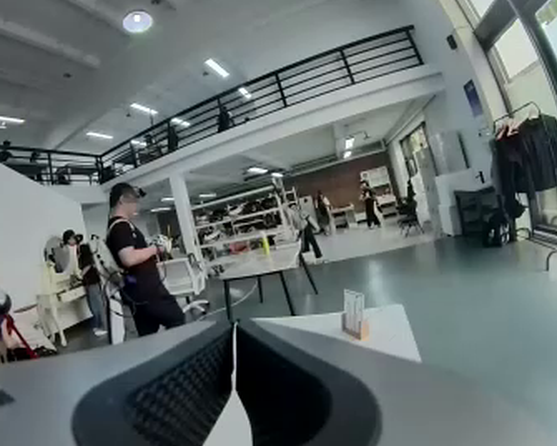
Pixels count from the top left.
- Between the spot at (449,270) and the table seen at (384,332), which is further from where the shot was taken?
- the spot at (449,270)
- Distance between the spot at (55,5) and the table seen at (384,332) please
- about 735 cm
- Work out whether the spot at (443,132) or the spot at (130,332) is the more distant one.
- the spot at (443,132)
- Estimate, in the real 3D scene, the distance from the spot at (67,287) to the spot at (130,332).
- about 124 cm
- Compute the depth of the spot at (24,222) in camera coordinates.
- about 264 cm
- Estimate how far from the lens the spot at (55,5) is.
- about 291 cm
